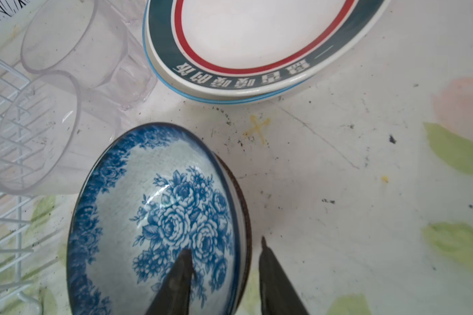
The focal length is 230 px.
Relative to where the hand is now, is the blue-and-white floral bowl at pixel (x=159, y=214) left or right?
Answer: left
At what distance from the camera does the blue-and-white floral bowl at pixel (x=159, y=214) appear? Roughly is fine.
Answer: 16 cm
